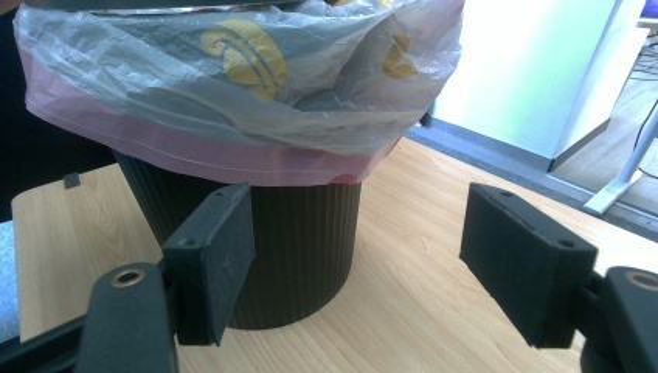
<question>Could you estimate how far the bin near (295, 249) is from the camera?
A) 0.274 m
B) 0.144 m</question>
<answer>A</answer>
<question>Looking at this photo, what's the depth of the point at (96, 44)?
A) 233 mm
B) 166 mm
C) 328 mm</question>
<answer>B</answer>
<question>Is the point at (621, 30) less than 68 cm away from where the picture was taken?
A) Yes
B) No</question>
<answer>B</answer>
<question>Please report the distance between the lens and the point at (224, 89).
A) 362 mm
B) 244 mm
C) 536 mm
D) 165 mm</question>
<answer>D</answer>
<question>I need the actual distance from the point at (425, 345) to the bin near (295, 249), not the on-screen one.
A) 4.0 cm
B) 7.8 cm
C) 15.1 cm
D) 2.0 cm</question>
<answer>C</answer>
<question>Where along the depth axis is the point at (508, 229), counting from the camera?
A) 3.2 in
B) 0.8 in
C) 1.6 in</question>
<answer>A</answer>
